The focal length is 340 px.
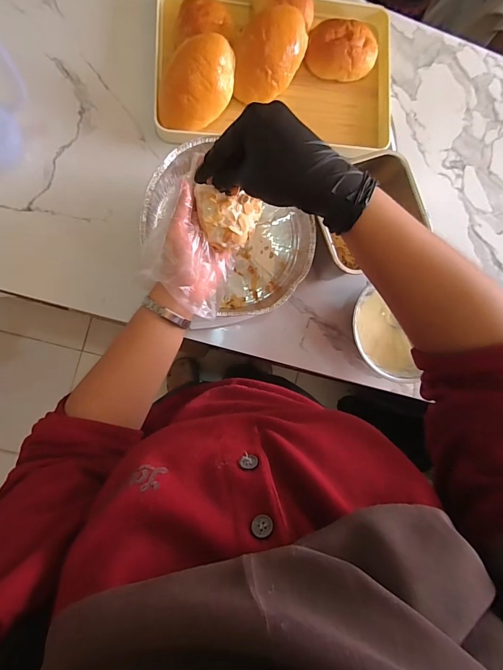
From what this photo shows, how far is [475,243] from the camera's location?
1.841 ft

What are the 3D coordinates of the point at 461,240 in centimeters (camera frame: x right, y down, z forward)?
(34.1, -15.3, 56.0)

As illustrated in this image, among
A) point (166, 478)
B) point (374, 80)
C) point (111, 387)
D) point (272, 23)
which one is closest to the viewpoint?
point (166, 478)

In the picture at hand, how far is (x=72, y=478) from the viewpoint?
28.3 centimetres

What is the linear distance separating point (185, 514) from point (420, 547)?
131mm

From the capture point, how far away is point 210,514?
211mm

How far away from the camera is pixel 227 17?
0.48m

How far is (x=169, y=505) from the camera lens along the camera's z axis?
21.4 centimetres

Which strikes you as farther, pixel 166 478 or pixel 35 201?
pixel 35 201

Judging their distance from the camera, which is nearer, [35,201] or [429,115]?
[35,201]

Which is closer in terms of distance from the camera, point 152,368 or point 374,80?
point 152,368

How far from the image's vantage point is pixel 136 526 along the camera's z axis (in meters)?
0.20

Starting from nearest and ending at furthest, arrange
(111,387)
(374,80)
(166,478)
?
(166,478)
(111,387)
(374,80)

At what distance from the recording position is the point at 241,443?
0.26 metres

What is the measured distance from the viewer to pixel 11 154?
463mm

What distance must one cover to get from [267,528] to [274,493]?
0.068ft

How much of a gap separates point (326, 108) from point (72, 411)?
21.96 inches

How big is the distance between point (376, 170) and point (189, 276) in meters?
0.28

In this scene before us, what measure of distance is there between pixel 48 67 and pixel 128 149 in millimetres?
149

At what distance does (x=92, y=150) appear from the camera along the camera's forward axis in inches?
19.33

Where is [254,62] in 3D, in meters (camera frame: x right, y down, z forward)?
(0.005, -0.374, 0.473)

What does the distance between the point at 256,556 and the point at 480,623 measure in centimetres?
10.4

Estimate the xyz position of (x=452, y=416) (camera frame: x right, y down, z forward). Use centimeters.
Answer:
(15.7, 6.3, 26.9)
